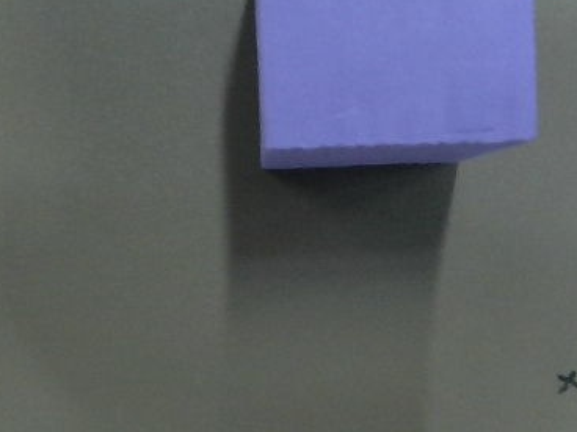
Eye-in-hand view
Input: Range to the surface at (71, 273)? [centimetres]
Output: 21.2 cm
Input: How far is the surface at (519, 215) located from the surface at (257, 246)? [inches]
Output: 3.1 in
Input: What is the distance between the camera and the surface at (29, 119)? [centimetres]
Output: 21.1 cm
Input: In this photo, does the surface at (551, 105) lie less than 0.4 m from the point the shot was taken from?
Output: Yes
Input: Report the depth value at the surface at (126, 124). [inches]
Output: 8.4 in
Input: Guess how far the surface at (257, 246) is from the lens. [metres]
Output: 0.214 m
